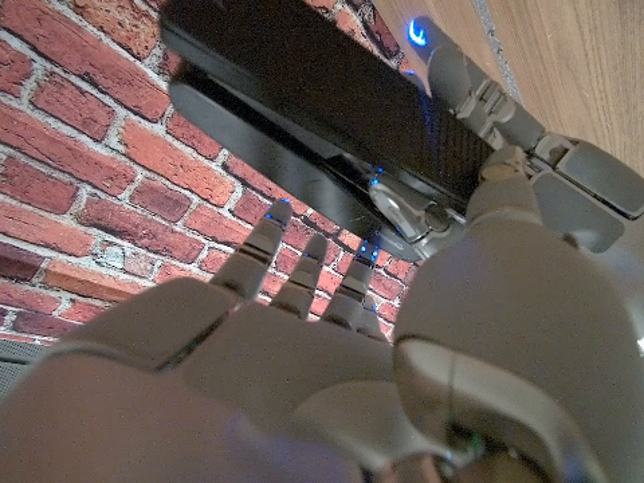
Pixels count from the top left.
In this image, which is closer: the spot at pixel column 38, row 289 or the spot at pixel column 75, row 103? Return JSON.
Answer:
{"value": "spot at pixel column 75, row 103"}
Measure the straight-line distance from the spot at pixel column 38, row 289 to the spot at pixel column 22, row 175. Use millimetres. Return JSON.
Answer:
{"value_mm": 196}
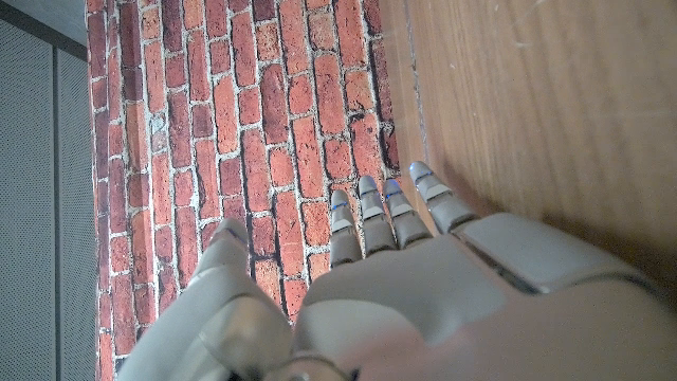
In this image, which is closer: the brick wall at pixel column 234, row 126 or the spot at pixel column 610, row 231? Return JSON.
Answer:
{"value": "spot at pixel column 610, row 231"}
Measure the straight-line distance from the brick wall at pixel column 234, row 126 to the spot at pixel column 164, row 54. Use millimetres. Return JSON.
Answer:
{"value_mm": 297}
